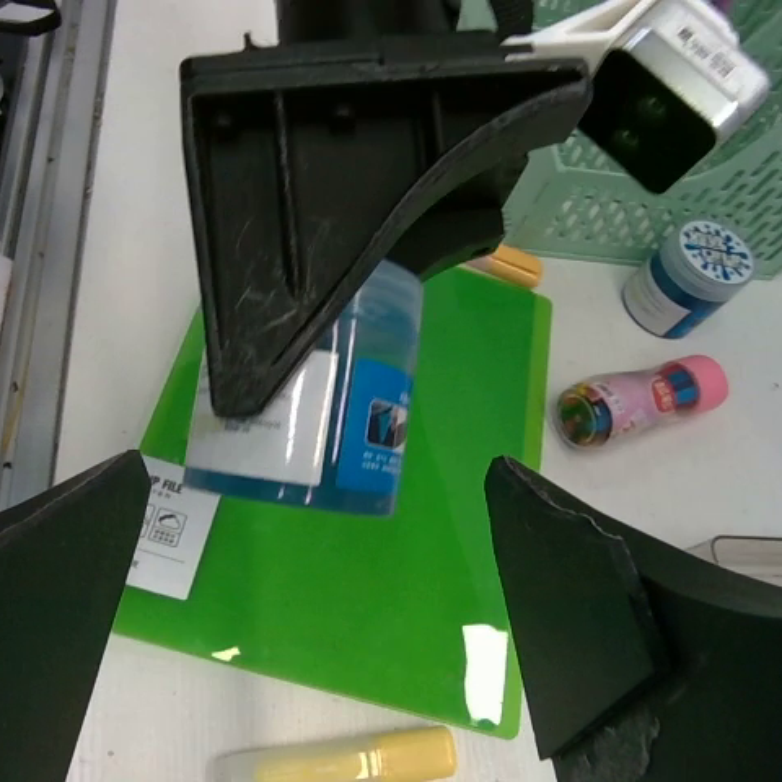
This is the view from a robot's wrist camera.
Q1. After rotating this photo by 360 degrees, is the jar at (342, 408) to the right or left of the pink tube at (636, 399)?
A1. left

Q2. If a cord tied at the lens exactly reached the jar at (342, 408), would it be too short for the folder at (359, 587)?
A2. yes

Q3. If you're looking at the pink tube at (636, 399) in the image and want to look at the folder at (359, 587) next, which way do you shift your gaze, left or right?
A3. left

Q4. Would the pink tube at (636, 399) need a longer hook than the jar at (342, 408) to pull it in to the camera?
A4. yes

